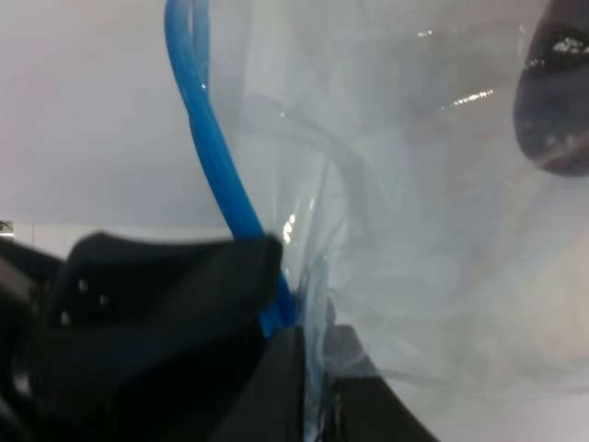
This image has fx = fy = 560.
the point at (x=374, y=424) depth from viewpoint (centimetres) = 8.1
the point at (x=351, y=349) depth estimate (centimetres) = 10.6
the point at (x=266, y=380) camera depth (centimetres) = 9.1
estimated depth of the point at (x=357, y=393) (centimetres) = 8.9
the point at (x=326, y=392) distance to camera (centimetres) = 10.0
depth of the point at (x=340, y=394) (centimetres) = 9.0
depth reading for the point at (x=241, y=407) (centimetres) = 8.4
